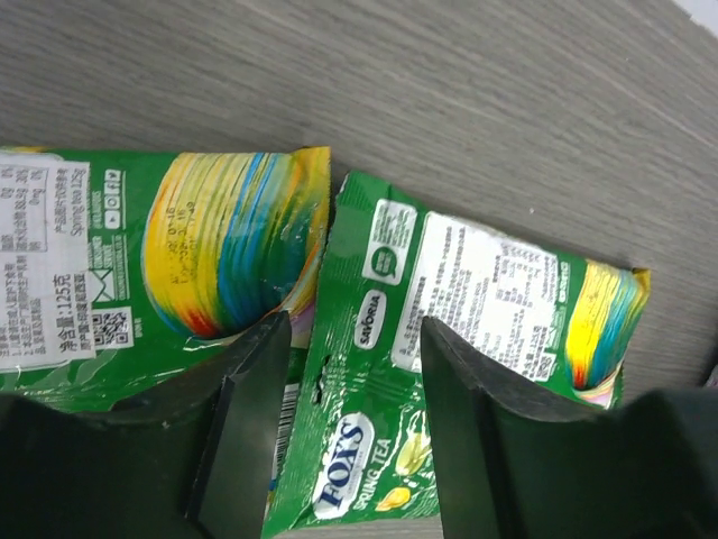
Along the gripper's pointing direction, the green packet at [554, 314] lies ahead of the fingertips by 0.7 in.
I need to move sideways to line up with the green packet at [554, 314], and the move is 3.2 in right.
